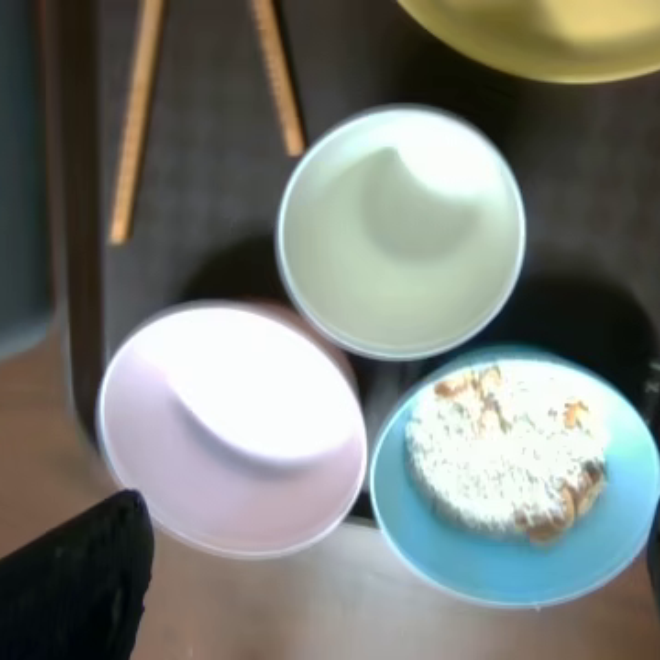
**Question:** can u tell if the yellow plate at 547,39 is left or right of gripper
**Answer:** right

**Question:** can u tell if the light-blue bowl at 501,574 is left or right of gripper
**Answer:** right

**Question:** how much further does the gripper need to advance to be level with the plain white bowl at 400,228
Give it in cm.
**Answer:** 18.3 centimetres

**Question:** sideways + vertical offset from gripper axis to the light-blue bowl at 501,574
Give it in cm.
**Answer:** right 5.0 centimetres and down 14.9 centimetres

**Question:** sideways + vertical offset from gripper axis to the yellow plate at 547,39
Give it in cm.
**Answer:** right 5.9 centimetres and up 7.8 centimetres

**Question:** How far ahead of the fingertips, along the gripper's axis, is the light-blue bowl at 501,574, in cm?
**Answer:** 13.3 centimetres

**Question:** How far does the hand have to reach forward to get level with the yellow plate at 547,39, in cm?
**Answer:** 18.7 centimetres

